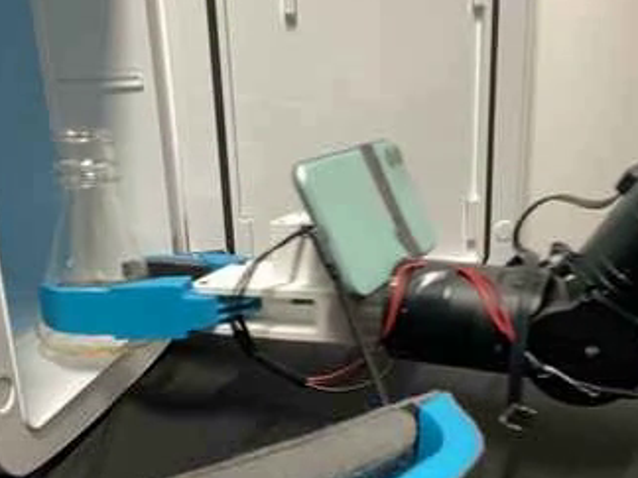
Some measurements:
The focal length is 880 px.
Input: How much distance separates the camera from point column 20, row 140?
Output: It's about 60.1 centimetres away.
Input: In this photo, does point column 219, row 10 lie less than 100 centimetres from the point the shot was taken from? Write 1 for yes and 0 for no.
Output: 1
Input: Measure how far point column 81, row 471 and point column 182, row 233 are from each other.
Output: They're about 22.0 centimetres apart.
